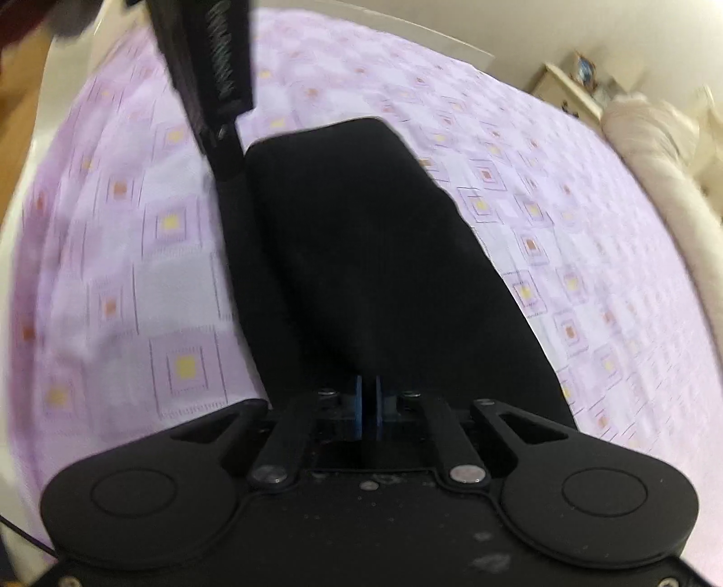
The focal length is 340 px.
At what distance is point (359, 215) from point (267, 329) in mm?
88

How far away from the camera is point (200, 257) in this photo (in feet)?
0.525

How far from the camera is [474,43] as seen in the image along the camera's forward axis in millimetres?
1076

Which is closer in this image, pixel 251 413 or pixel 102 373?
pixel 251 413

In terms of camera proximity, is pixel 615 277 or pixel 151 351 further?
pixel 615 277

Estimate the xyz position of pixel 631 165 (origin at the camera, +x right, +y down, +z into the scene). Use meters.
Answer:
(0.717, -0.381, 0.643)

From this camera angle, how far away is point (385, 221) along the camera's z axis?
0.201 metres

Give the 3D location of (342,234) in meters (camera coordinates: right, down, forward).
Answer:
(-0.016, -0.040, 0.187)

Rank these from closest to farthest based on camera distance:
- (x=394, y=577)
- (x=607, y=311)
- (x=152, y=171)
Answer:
(x=394, y=577)
(x=152, y=171)
(x=607, y=311)

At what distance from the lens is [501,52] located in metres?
1.131

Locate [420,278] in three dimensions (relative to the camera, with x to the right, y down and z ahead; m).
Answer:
(0.029, -0.015, 0.191)

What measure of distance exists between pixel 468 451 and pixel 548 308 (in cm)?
20.8

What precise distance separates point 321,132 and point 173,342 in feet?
0.586

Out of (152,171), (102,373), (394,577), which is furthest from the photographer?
(152,171)

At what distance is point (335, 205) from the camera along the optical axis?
0.636ft

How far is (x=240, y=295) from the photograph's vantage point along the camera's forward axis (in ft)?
0.520

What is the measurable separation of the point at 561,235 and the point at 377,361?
0.253 m

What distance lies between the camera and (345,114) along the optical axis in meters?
0.261

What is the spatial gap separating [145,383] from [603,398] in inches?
12.13

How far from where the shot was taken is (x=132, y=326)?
5.20 inches

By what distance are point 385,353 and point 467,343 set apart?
0.055 m

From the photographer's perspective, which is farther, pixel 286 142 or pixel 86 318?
pixel 286 142

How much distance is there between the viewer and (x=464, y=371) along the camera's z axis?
0.170 meters
